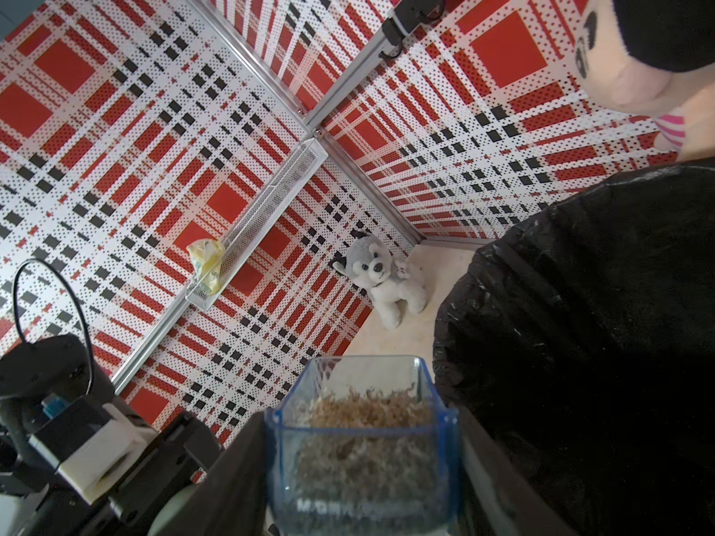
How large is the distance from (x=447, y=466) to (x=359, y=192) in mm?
854

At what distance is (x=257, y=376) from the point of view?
2.759ft

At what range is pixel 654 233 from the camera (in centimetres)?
21.2

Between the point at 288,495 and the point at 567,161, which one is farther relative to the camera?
the point at 567,161

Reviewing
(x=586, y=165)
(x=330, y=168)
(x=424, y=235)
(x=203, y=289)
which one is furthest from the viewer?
(x=424, y=235)

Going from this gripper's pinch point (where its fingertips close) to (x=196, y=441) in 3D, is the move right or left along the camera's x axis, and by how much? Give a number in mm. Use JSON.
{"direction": "left", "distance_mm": 131}

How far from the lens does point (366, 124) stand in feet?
2.179

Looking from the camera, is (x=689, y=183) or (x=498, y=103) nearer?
(x=689, y=183)

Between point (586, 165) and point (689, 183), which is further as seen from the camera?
point (586, 165)

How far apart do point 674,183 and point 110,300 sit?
0.902 m

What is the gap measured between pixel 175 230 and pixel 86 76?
33.5 centimetres

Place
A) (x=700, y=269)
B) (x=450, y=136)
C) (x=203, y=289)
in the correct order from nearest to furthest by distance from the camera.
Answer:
(x=700, y=269) < (x=450, y=136) < (x=203, y=289)

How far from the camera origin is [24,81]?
23.24 inches

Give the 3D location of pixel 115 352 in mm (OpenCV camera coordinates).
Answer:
(-554, 179, 687)

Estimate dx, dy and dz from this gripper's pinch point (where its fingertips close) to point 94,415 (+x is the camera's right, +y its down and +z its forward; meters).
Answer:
(-0.163, 0.035, 0.090)

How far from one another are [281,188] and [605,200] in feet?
2.234

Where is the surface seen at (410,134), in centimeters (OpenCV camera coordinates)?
(10.6, -25.1, 60.2)

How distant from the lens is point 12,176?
59.0 cm

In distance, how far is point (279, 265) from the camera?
828 millimetres

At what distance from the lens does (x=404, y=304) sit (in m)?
0.792

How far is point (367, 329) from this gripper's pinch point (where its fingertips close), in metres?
0.764

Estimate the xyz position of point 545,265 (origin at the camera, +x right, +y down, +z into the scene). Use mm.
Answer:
(150, -2, 240)

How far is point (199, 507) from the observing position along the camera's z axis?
0.063 m

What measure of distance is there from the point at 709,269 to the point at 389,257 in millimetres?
528

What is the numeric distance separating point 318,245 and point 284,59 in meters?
0.428

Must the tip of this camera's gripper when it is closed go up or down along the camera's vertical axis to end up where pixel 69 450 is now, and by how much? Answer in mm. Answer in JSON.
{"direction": "down", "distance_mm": 49}

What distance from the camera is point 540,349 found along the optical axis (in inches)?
9.91
